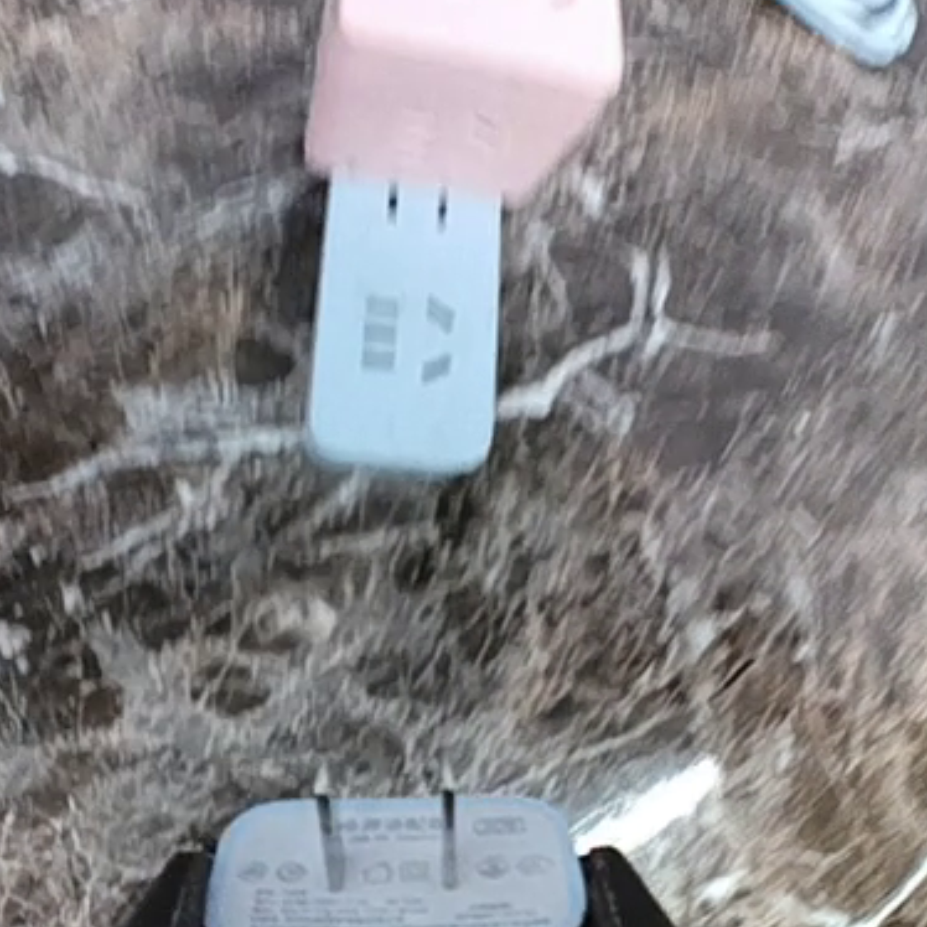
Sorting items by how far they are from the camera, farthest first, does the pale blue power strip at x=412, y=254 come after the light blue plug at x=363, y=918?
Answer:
no
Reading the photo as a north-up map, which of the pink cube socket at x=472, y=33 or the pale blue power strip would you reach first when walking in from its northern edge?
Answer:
the pink cube socket
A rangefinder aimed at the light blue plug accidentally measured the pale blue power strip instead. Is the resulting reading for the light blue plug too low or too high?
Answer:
too high
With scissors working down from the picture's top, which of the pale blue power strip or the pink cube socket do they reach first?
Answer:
the pink cube socket
